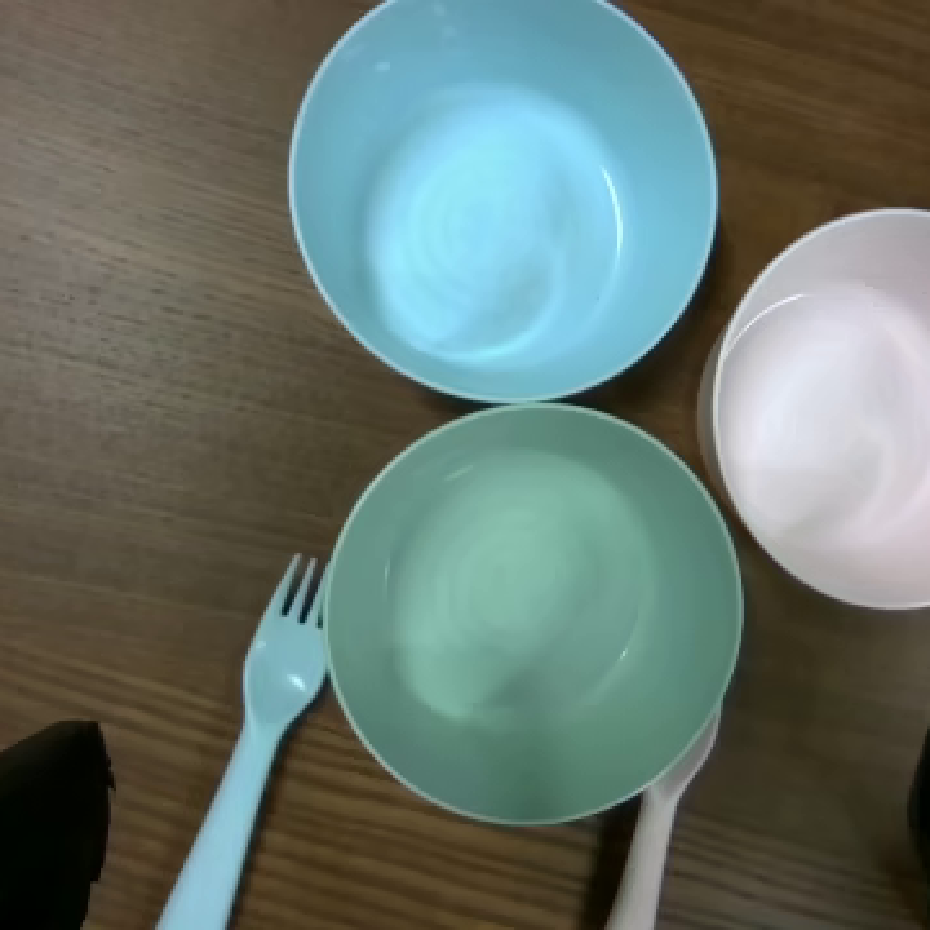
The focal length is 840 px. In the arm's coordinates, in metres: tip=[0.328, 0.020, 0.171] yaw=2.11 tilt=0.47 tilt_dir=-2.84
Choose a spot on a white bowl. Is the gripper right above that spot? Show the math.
White bowl: at (889, 404)
Where the gripper would land: (444, 567)
Offset right in the picture ≈ 0.156 m
Offset up in the picture ≈ 0.057 m
Picture right, in the arm's axes = (cos(yaw), sin(yaw)) = (cos(2.11), sin(2.11)) = (-0.513, 0.858)
Picture up, in the arm's axes = (-sin(yaw), cos(yaw)) = (-0.858, -0.513)
Move = offset right · picture right + offset up · picture up = 0.156 · (-0.513, 0.858) + 0.057 · (-0.858, -0.513) = (-0.129, 0.105) m
Target = tip + move = (0.328, 0.020) + (-0.129, 0.105) = (0.199, 0.125) m
Length of the move = √((-0.129)² + 0.105²) = 0.166 m
Lined up (within 0.02 m)? 0.166 ≥ 0.02, so no
